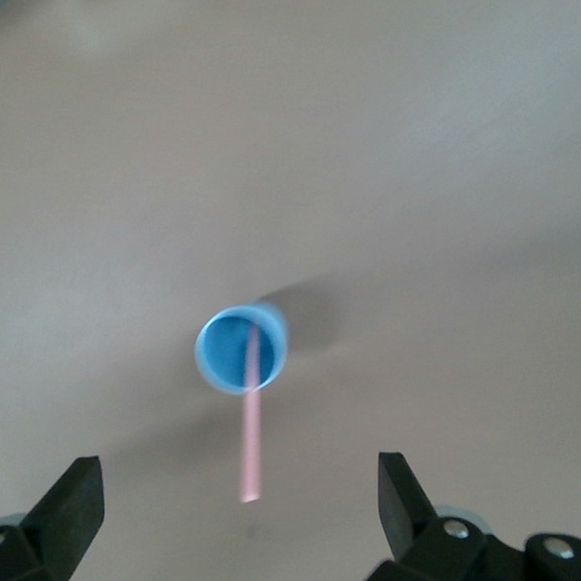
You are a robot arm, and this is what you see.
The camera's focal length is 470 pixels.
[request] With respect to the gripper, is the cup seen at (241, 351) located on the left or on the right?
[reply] Left
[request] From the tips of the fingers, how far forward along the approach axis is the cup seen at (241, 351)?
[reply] 33.1 cm
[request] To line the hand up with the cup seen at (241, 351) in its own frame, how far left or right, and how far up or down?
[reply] Left by 1.9 cm / down by 4.1 cm
